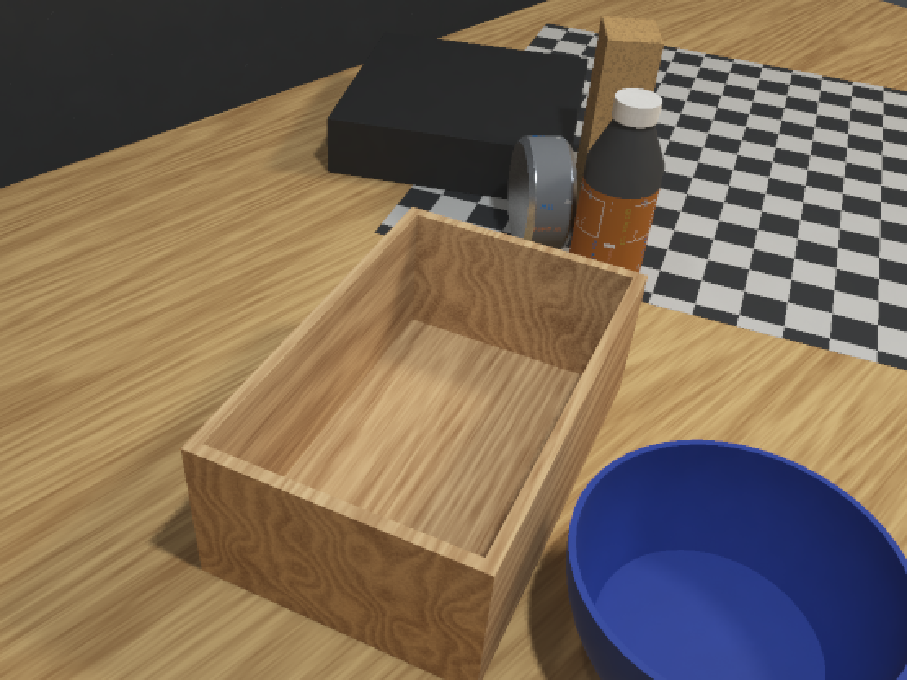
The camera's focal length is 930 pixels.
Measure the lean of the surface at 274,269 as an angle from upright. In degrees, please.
90

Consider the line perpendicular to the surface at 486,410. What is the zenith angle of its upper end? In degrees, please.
0

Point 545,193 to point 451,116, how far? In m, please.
0.158

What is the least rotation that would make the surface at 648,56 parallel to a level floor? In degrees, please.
90

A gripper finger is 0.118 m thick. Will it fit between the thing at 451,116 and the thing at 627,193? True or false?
false

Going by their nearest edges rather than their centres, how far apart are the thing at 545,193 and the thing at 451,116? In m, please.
0.014

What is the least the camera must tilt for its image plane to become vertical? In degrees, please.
39

